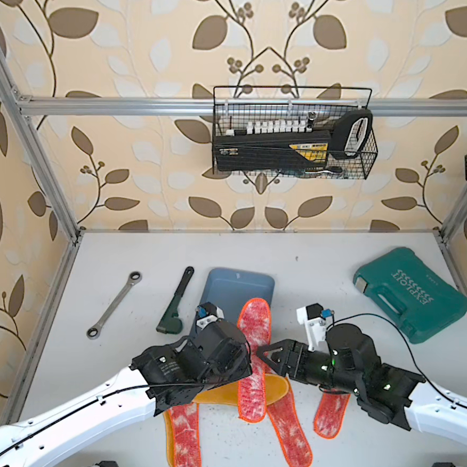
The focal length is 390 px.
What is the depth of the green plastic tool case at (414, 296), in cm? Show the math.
Edges: (380, 262), (448, 329)
True size ≈ 24.2 cm
Apparent size = sqrt((448 - 380)^2 + (329 - 262)^2) = 95 px
Depth = focal length * true size / apparent size = 390 * 24.2 / 95 = 99.3 cm
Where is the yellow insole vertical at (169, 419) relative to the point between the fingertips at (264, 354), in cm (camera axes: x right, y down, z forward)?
-20.2, 15.7, 7.7
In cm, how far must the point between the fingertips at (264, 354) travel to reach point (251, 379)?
5.5
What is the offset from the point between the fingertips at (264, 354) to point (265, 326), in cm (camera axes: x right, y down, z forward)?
0.2, -5.5, 0.8
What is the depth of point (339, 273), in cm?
111.9
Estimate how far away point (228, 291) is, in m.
1.085
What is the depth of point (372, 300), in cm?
105.0
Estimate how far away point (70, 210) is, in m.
1.212
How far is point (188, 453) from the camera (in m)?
0.812
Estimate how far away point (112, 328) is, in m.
1.015
